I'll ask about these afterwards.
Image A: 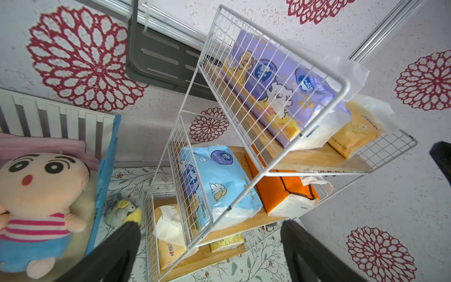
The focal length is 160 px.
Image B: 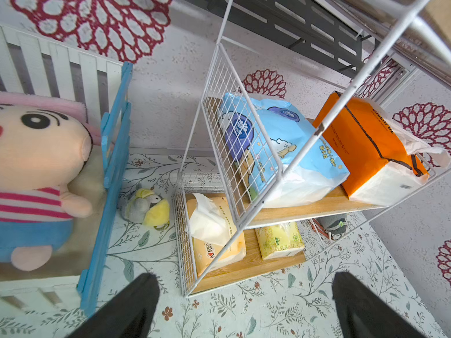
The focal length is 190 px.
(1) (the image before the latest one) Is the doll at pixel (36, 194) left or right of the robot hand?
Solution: left
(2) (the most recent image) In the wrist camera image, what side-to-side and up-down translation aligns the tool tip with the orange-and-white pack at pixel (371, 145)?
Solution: right 15.3 centimetres, then up 0.6 centimetres
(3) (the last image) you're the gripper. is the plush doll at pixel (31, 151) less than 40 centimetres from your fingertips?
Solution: yes
